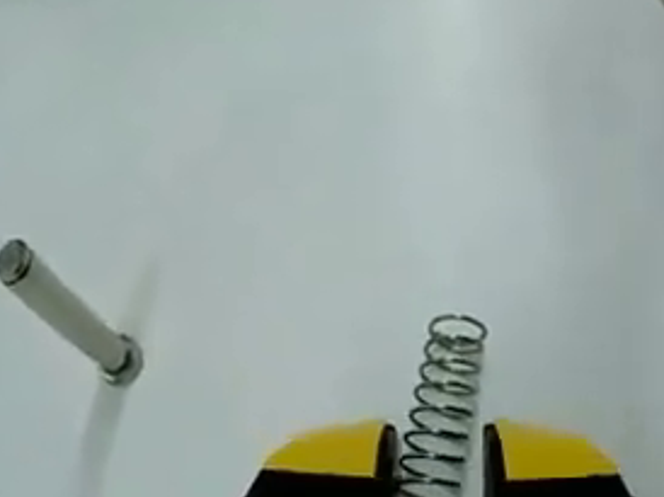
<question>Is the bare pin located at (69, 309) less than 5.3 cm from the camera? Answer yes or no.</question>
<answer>no</answer>
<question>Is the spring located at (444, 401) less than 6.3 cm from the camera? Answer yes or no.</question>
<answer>no</answer>
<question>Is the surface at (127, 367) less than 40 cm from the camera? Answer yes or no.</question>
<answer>yes</answer>
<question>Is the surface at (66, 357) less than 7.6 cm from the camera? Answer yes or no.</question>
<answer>no</answer>
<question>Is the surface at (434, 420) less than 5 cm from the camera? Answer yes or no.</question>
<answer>no</answer>
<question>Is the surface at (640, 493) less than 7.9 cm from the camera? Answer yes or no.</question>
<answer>no</answer>
